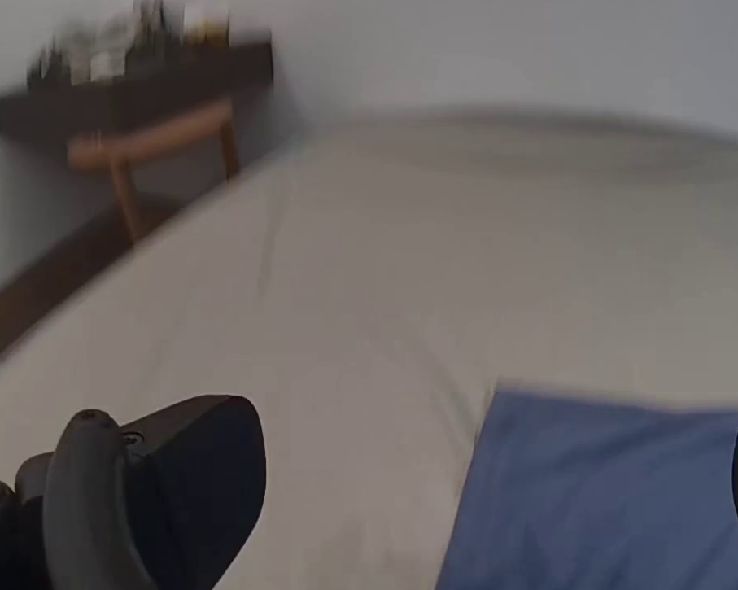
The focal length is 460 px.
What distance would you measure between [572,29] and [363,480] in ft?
3.63

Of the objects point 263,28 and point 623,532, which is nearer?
point 623,532

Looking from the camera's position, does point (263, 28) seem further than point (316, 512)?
Yes

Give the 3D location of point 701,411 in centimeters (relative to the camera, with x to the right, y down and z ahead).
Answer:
(30.7, 13.2, 36.4)

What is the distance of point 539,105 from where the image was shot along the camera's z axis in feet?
3.60

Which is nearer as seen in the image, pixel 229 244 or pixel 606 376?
pixel 606 376

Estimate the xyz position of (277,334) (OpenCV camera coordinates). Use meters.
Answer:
(-0.113, 0.050, 0.569)

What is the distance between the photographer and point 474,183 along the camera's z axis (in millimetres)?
842

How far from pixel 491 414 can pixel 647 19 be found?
3.415 feet

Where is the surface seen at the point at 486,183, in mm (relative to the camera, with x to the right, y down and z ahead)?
(219, -210, 836)

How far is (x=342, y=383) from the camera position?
1.623 feet

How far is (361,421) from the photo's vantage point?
45.1 centimetres

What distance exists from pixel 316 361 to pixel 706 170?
86.1 cm

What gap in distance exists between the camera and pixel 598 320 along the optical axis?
0.50m

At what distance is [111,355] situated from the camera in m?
0.56

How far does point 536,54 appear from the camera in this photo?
102.0 cm

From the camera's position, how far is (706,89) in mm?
868

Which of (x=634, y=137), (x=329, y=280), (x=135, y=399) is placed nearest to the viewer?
(x=135, y=399)

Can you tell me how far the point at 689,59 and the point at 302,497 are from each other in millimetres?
1223

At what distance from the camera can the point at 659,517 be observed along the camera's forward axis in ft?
0.99

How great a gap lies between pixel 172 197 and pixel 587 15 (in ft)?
5.75

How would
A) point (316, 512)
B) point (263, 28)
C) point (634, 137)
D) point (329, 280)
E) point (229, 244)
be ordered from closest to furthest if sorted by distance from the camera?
point (316, 512) < point (329, 280) < point (229, 244) < point (634, 137) < point (263, 28)

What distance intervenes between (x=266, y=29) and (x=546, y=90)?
0.91m
